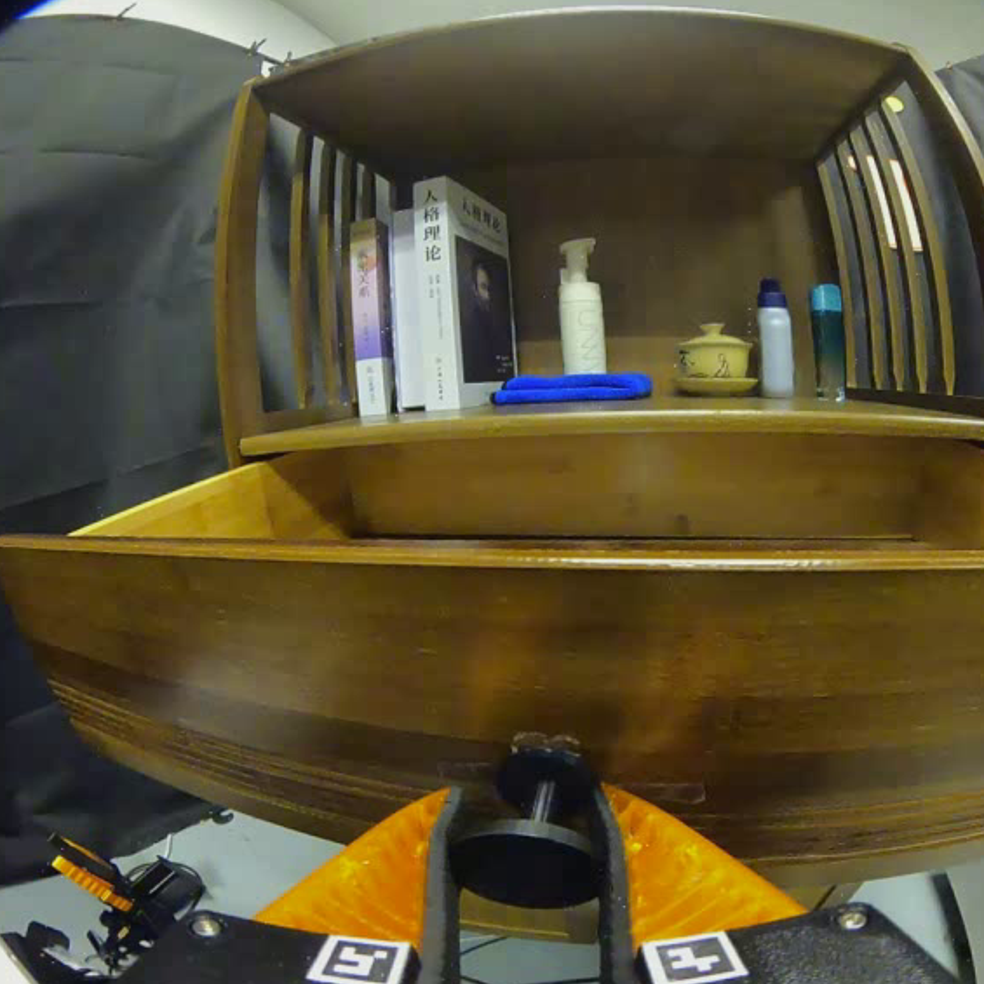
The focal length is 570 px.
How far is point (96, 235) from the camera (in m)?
0.613
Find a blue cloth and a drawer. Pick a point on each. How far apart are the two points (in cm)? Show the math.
Blue cloth: at (533, 389), depth ≈ 51.4 cm
Drawer: at (875, 645), depth ≈ 10.5 cm
Offset in the image plane ≈ 21.1 cm
Depth offset = 51.4 − 10.5 = 40.9 cm
Total distance = √(offset in the image plane² + depth offset²) = √(21.1² + 40.9²) = 46.0 cm
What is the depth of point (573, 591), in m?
0.113
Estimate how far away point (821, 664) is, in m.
0.109
